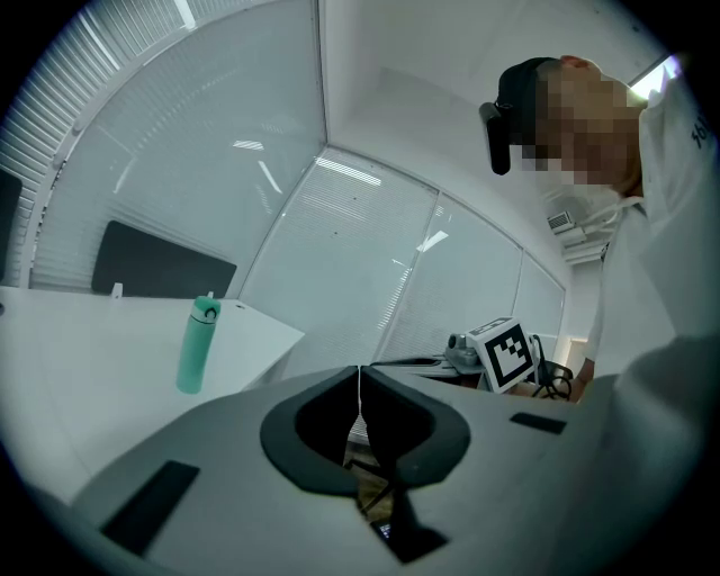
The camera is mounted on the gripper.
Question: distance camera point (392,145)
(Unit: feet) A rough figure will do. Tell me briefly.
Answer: By my estimate, point (392,145) is 5 feet from the camera.

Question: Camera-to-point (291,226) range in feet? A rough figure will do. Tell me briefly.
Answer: The camera sees point (291,226) at a depth of 4 feet.

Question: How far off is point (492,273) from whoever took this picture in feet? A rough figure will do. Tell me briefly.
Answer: By my estimate, point (492,273) is 5 feet from the camera.

